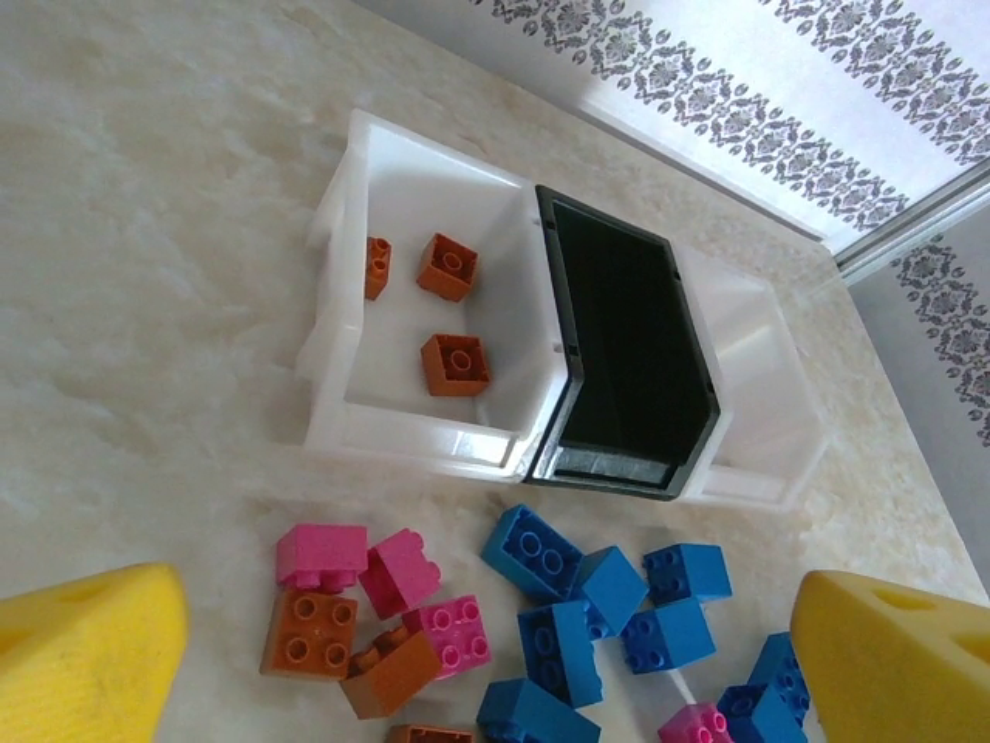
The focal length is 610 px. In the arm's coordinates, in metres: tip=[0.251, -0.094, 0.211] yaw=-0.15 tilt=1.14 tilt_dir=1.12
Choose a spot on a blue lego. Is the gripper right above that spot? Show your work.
Blue lego: pixel (534, 558)
Where the gripper would land: (208, 706)
Error right in the picture ≈ 0.145 m
Error up in the picture ≈ 0.080 m
Picture right, in the arm's axes = (cos(yaw), sin(yaw)) = (cos(-0.15), sin(-0.15)) = (0.989, -0.149)
Picture up, in the arm's axes = (-sin(yaw), cos(yaw)) = (0.149, 0.989)
Move = error right · picture right + error up · picture up = 0.145 · (0.989, -0.149) + 0.080 · (0.149, 0.989) = (0.155, 0.058) m
Target = tip + move = (0.251, -0.094) + (0.155, 0.058) = (0.406, -0.036) m
Distance to move = √(0.155² + 0.058²) = 0.165 m
Lined up (within 0.02 m)? 0.165 ≥ 0.02, so no
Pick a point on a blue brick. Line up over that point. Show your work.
Blue brick: pixel (665, 638)
Where the gripper would land: (208, 706)
Error right in the picture ≈ 0.221 m
Error up in the picture ≈ 0.044 m
Picture right, in the arm's axes = (cos(yaw), sin(yaw)) = (cos(-0.15), sin(-0.15)) = (0.989, -0.149)
Picture up, in the arm's axes = (-sin(yaw), cos(yaw)) = (0.149, 0.989)
Move = error right · picture right + error up · picture up = 0.221 · (0.989, -0.149) + 0.044 · (0.149, 0.989) = (0.225, 0.011) m
Target = tip + move = (0.251, -0.094) + (0.225, 0.011) = (0.476, -0.083) m
Distance to move = √(0.225² + 0.011²) = 0.225 m
Lined up already (within 0.02 m)? 0.225 ≥ 0.02, so no
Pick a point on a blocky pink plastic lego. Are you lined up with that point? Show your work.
Blocky pink plastic lego: pixel (452, 623)
Where the gripper would land: (208, 706)
Error right in the picture ≈ 0.094 m
Error up in the picture ≈ 0.040 m
Picture right, in the arm's axes = (cos(yaw), sin(yaw)) = (cos(-0.15), sin(-0.15)) = (0.989, -0.149)
Picture up, in the arm's axes = (-sin(yaw), cos(yaw)) = (0.149, 0.989)
Move = error right · picture right + error up · picture up = 0.094 · (0.989, -0.149) + 0.040 · (0.149, 0.989) = (0.099, 0.026) m
Target = tip + move = (0.251, -0.094) + (0.099, 0.026) = (0.350, -0.068) m
Distance to move = √(0.099² + 0.026²) = 0.102 m
Lined up (within 0.02 m)? 0.102 ≥ 0.02, so no
